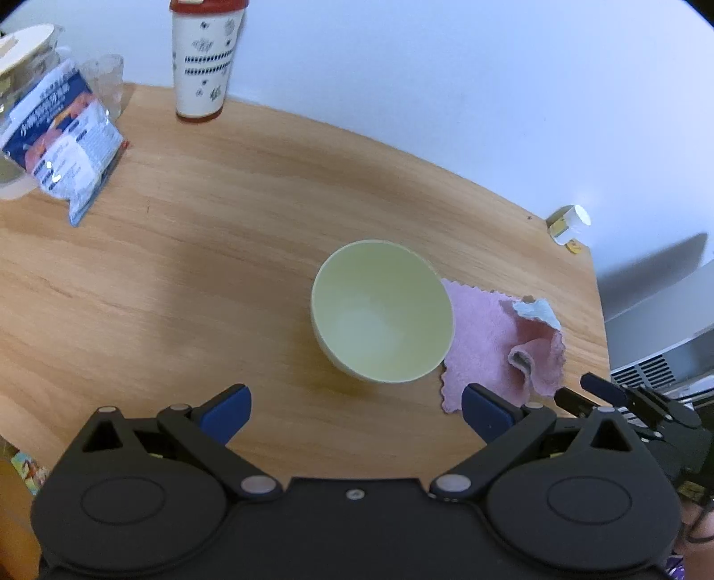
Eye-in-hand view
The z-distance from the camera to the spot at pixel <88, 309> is 0.220m.
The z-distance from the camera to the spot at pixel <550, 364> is 0.306m.
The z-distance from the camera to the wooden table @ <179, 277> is 0.262m.
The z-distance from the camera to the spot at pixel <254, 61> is 0.318m.
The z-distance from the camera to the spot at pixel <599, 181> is 0.371m.
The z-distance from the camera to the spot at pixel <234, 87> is 0.354m.
